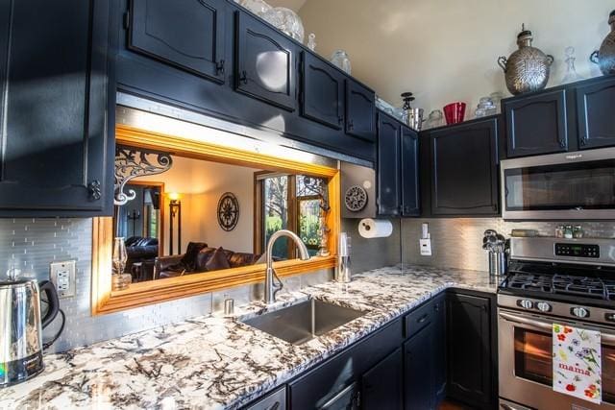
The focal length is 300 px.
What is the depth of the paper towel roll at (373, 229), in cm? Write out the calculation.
Endpoints: (357, 228), (393, 228)
True size ≈ 27.3 cm
Apparent size = 393 − 357 = 36 px
Depth = focal length × true size / apparent size = 300 × 27.3 / 36 = 227.5 cm
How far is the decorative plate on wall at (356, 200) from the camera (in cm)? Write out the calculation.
Endpoints: (355, 185), (355, 212)
True size ≈ 19.9 cm
Apparent size = 212 − 185 = 27 px
Depth = focal length × true size / apparent size = 300 × 19.9 / 27 = 221.1 cm
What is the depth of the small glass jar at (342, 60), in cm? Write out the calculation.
Endpoints: (332, 55), (351, 68)
True size ≈ 16.5 cm
Apparent size = √((351 − 332)² + (68 − 55)²) = 23 px
Depth = focal length × true size / apparent size = 300 × 16.5 / 23 = 215.2 cm
